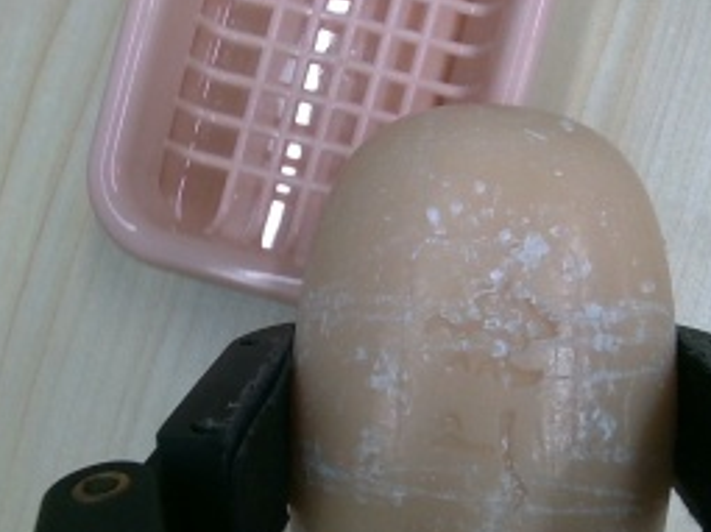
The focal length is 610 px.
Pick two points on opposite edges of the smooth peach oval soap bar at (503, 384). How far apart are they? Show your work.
True size ≈ 5.2 cm
Opposite edges: (296, 381), (672, 388)
Size in pixels = √((672 − 296)² + (388 − 381)²) = 376 px
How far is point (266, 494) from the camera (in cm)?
7.7
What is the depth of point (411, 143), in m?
0.083
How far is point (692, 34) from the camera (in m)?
0.153
